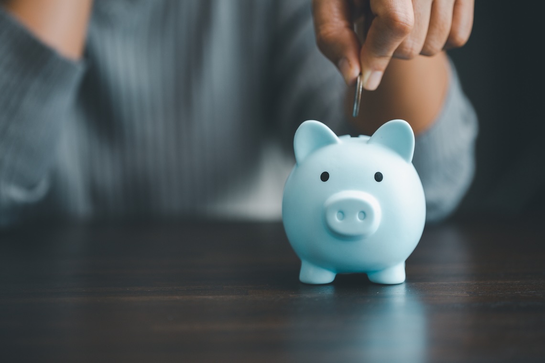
The silver coin near column 357, row 97 — real length?

2.7 centimeters

What's the depth of the silver coin near column 357, row 97 in this frame?

48.0 centimeters

In this image, is the pig's ear near column 396, row 138 narrower than 4 centimeters?

yes

How far should the jaws open to grab the pig's snout?

3.1 centimeters

Looking at the picture, what's the actual width of the piggy bank near column 354, row 203?

8.1 centimeters

